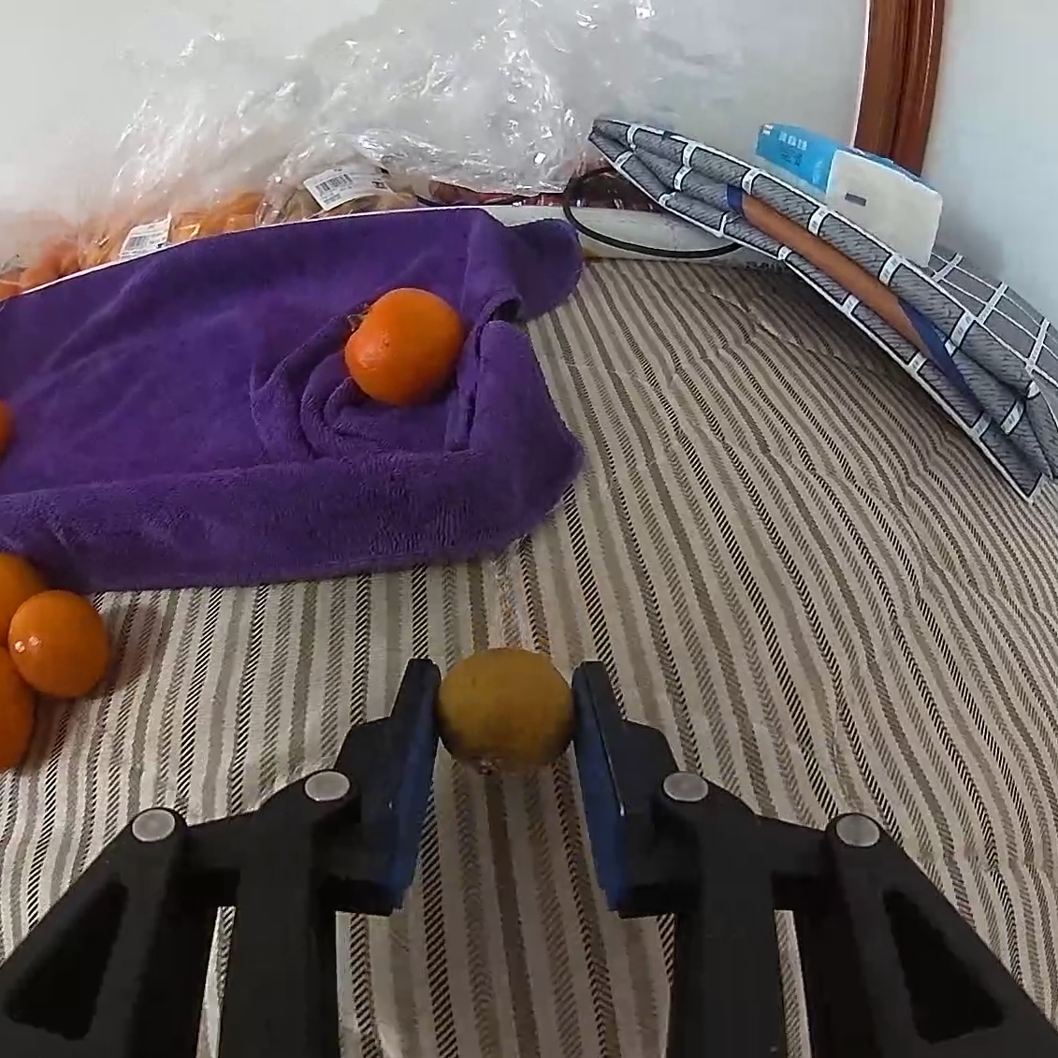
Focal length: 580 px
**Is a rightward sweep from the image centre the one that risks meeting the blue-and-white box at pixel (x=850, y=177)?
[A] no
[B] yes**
[B]

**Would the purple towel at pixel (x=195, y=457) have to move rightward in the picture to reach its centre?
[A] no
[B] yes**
[B]

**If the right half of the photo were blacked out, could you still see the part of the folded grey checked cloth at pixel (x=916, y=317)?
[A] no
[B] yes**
[A]

